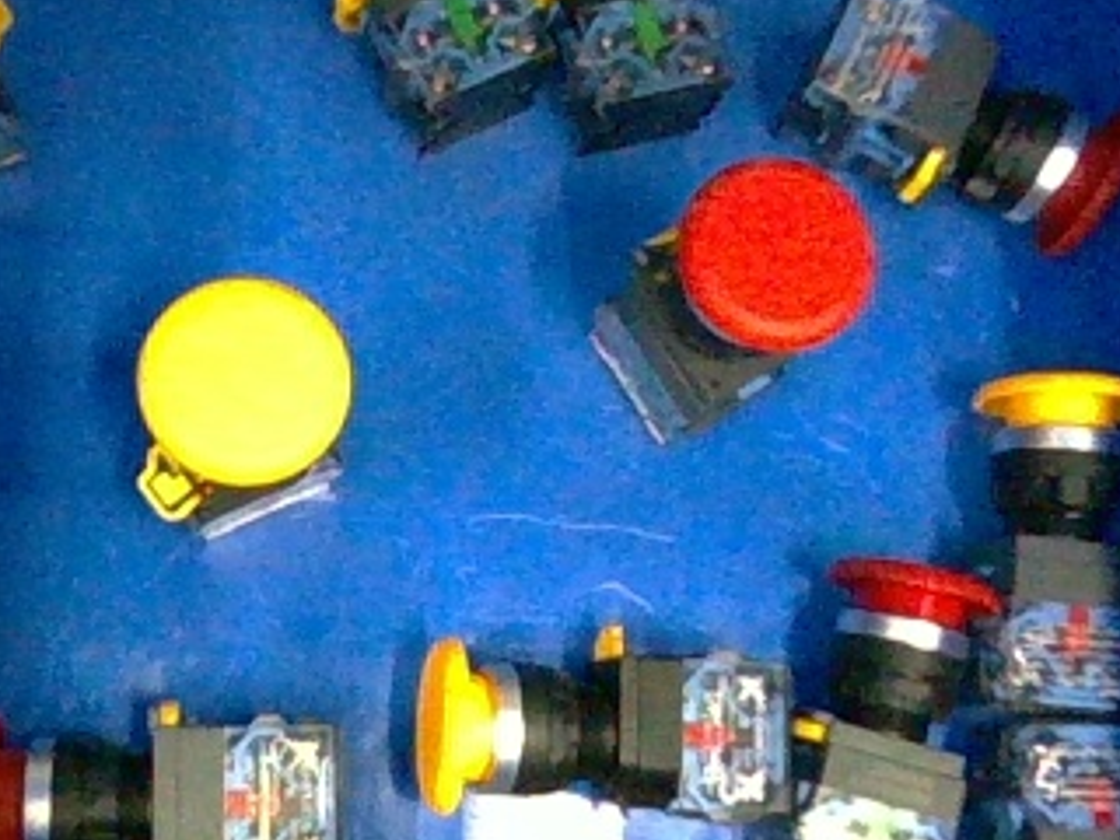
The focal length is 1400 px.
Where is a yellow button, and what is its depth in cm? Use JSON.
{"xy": [243, 372], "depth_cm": 25.0}
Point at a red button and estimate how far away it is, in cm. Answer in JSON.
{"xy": [778, 257], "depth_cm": 26.1}
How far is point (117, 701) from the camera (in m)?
0.292
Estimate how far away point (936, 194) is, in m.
0.334
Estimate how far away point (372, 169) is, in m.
0.323
